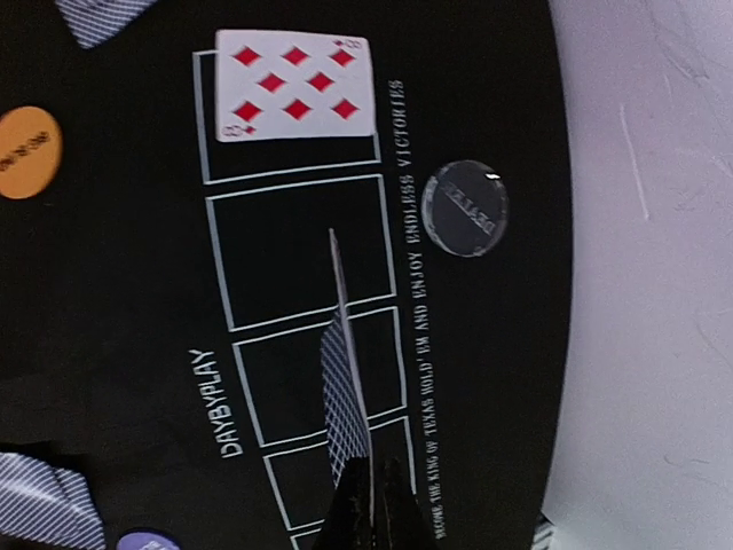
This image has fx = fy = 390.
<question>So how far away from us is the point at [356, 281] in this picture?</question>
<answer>8.6 inches</answer>
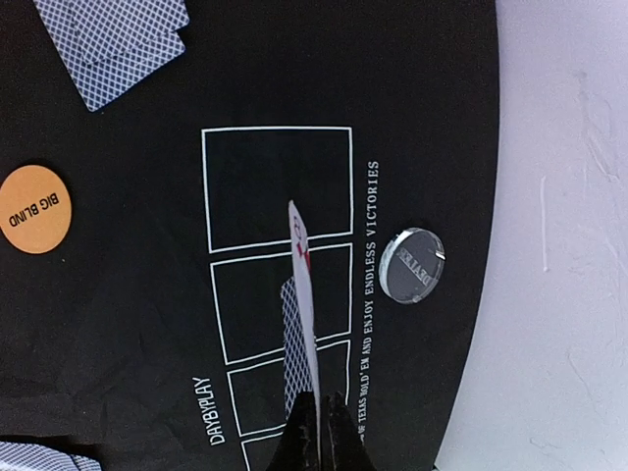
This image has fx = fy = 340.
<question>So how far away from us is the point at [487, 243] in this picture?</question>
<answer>11.7 inches</answer>
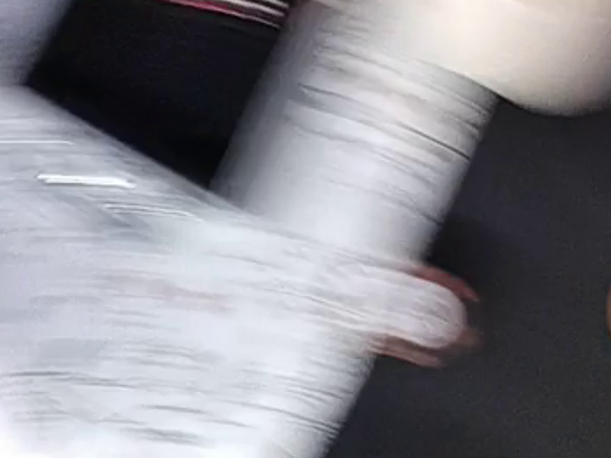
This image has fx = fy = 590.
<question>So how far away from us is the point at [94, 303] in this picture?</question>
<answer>12.2 inches</answer>
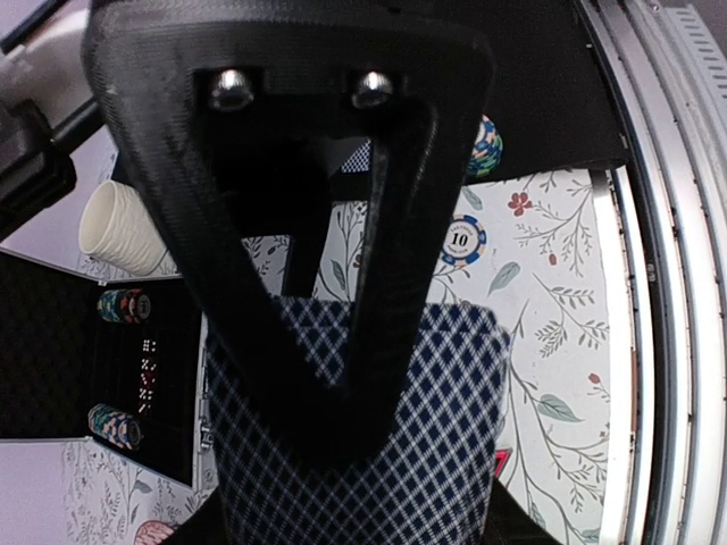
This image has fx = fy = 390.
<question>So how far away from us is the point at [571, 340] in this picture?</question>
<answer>9.1 inches</answer>
